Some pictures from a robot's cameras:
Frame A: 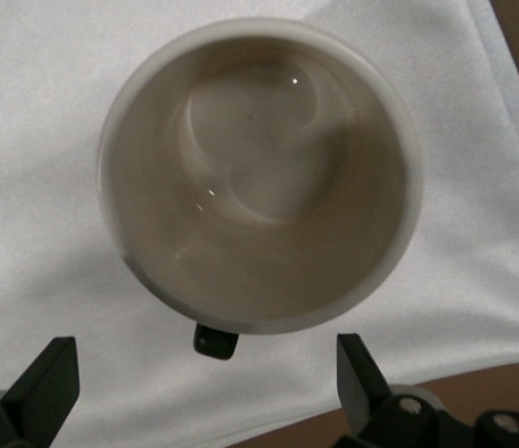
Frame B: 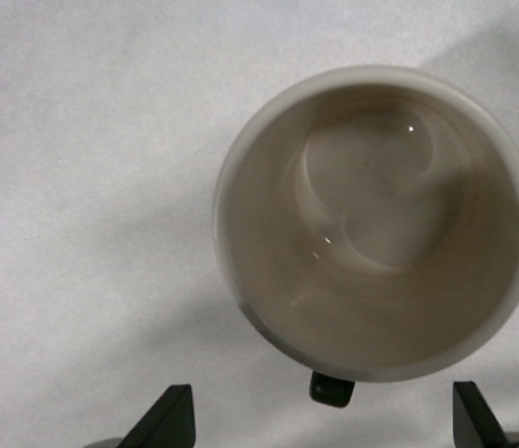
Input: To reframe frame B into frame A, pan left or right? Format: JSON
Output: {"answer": "right"}
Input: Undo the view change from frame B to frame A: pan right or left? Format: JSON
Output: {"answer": "left"}
